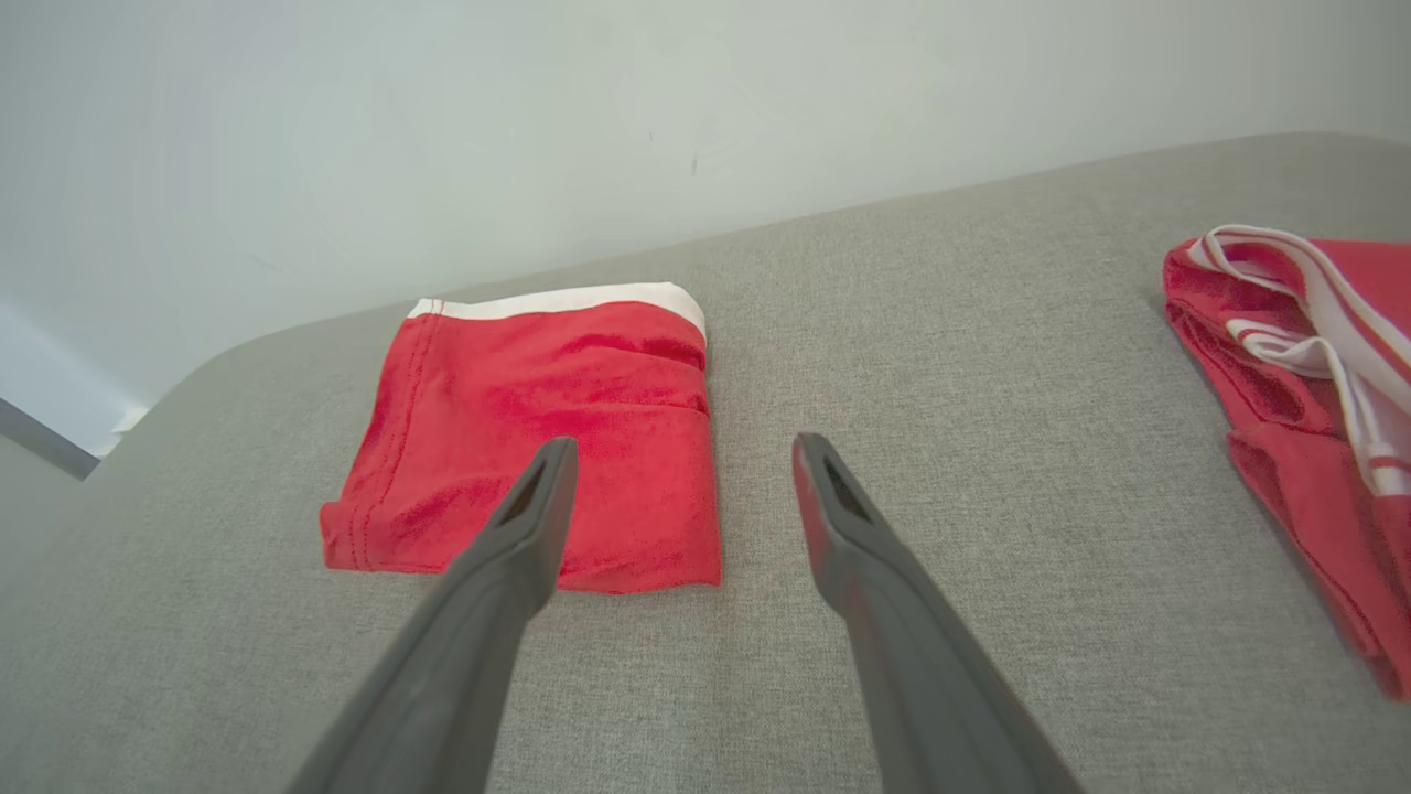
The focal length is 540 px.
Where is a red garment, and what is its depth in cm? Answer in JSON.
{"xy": [521, 371], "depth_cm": 25.0}
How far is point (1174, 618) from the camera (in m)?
0.164
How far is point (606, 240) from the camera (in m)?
0.594
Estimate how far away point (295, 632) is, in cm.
25.4
